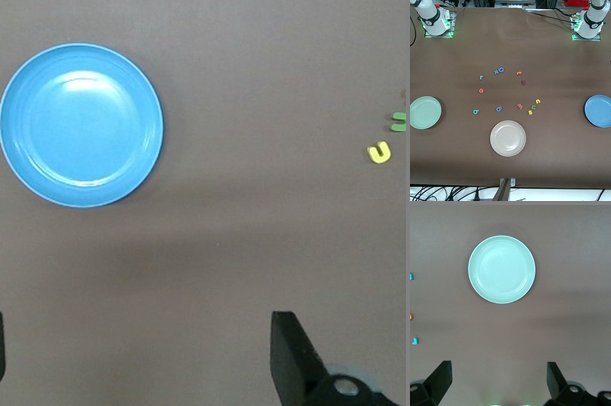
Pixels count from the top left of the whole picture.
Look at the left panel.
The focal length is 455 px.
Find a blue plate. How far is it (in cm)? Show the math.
Position in the image: (79, 124)
Opposite edges: (80, 43), (80, 207)
Size in pixels = 207 - 43 = 164 px
Actual size ≈ 19.8 cm
Depth = focal length * actual size / size in pixels = 455 * 19.8 / 164 = 54.9 cm
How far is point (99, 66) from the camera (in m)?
0.549
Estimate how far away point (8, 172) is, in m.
0.575
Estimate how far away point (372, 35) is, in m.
0.554
